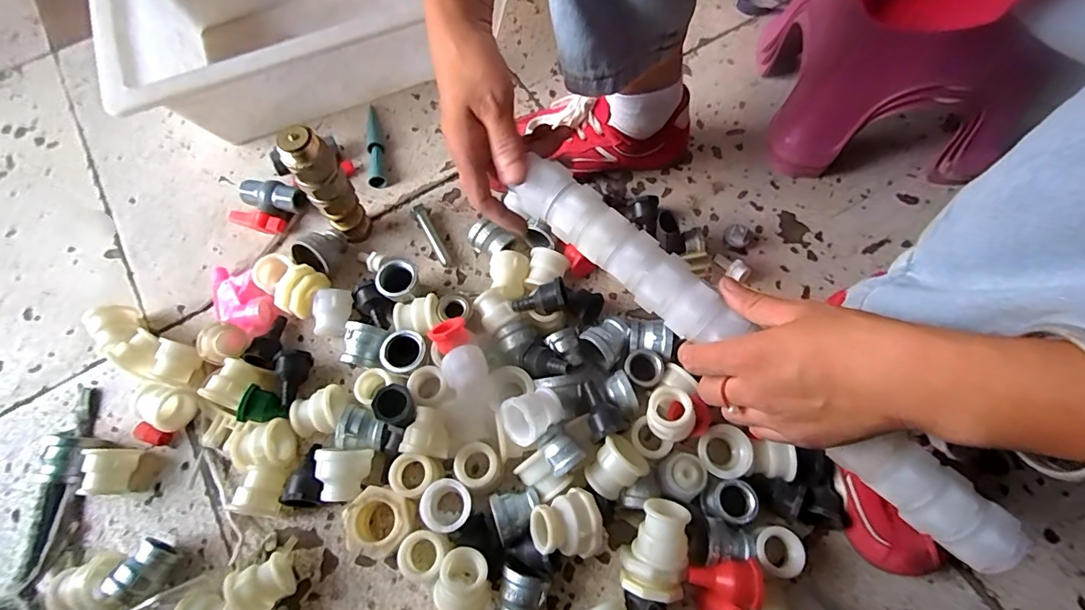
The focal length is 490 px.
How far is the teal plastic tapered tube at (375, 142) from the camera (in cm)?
58.7
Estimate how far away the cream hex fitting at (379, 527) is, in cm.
41.3
